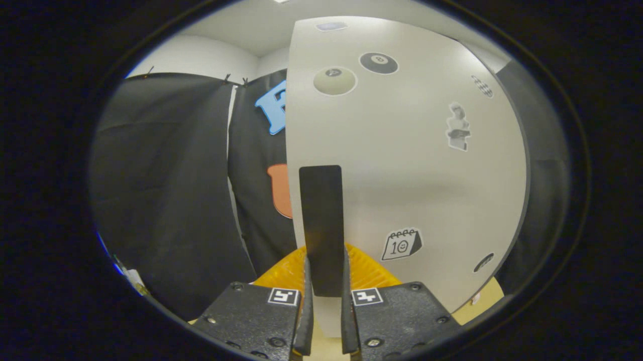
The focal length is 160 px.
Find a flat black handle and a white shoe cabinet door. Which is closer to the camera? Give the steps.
Flat black handle: pixel (321, 220), depth: about 12.6 cm
White shoe cabinet door: pixel (402, 165), depth: about 15.8 cm
Compare the depths: 12.6 < 15.8
Closer: flat black handle
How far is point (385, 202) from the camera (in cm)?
16.4
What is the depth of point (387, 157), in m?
0.159
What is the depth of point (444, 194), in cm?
15.2
